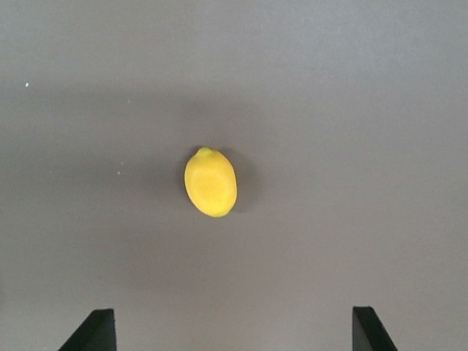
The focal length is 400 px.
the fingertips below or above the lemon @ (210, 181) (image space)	below
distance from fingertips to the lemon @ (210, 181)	33.2 cm
